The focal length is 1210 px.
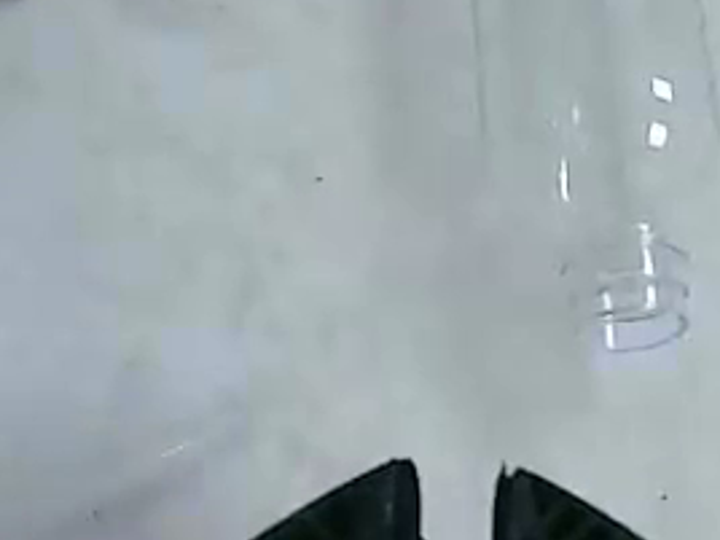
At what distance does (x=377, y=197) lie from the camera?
22.8cm

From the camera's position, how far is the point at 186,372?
208 millimetres

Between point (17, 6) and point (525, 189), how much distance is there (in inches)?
3.93

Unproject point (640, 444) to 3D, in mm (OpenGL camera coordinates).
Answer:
(51, -32, -214)

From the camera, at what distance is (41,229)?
8.47 inches

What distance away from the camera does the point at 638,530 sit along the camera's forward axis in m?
0.207

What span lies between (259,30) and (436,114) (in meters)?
0.038

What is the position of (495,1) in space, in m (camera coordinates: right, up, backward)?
(0.028, 0.056, -0.252)

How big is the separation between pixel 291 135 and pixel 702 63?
0.090 meters

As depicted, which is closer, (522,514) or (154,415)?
(522,514)

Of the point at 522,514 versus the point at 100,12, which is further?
the point at 100,12

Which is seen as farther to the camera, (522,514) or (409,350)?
(409,350)

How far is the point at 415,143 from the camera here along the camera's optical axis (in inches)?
9.23

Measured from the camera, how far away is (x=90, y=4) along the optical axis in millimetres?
237

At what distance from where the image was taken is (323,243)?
0.223 meters

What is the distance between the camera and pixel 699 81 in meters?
0.252

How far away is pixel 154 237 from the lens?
218mm

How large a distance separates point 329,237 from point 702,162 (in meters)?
0.080

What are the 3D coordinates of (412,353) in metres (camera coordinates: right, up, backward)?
(0.009, -0.015, -0.215)

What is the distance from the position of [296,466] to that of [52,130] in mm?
75

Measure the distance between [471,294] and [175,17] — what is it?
7.8 centimetres
